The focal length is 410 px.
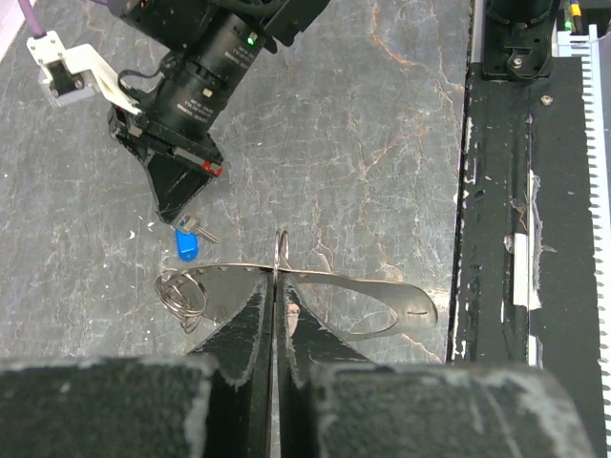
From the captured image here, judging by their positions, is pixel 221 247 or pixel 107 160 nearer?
pixel 221 247

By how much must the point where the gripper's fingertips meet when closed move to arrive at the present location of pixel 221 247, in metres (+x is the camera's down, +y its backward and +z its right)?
(0.001, -0.295, -0.081)

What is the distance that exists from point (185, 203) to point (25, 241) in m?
0.242

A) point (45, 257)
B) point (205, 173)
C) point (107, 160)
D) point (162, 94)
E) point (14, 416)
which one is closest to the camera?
point (14, 416)

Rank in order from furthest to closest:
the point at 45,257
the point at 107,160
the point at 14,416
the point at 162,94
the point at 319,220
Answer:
1. the point at 107,160
2. the point at 45,257
3. the point at 319,220
4. the point at 162,94
5. the point at 14,416

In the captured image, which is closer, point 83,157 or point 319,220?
point 319,220

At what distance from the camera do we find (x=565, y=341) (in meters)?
0.358

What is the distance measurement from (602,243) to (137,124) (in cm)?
41.7

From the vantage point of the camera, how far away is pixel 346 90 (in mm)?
501

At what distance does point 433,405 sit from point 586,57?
563 millimetres

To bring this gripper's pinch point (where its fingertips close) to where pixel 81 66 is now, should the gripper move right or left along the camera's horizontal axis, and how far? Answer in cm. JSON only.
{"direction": "left", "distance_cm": 15.5}

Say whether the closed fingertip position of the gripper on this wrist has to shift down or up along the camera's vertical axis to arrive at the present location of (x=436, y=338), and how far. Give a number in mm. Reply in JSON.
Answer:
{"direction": "down", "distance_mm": 79}

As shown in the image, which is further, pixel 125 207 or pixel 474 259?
pixel 125 207

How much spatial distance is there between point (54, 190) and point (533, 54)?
59.2 centimetres

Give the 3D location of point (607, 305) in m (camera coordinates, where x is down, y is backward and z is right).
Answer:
(0.066, -0.365, 0.257)

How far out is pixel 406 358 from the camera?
0.374m

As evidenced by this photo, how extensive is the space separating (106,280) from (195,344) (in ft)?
0.443

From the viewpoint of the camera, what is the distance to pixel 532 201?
0.410m

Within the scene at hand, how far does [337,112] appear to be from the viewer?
0.491 metres

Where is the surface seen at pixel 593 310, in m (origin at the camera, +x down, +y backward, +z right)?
(0.070, -0.365, 0.245)

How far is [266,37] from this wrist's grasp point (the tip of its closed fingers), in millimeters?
264

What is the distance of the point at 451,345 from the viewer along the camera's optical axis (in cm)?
37.3

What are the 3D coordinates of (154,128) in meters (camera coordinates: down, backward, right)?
(-0.082, -0.327, -0.123)

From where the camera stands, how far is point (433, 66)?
19.48 inches

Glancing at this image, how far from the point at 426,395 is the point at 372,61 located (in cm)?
53.2

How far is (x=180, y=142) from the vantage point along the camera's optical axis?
1.130ft

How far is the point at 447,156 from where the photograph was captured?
1.464ft
